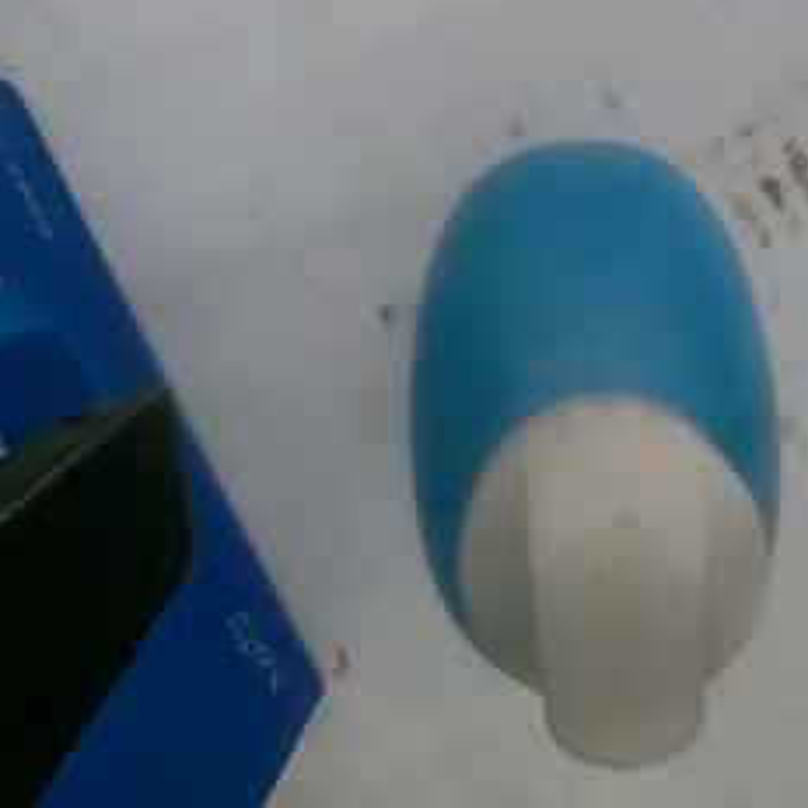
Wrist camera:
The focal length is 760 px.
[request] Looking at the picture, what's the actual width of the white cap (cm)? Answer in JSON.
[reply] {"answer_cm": 3.1}
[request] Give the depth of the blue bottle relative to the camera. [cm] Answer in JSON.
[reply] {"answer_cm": 7.8}
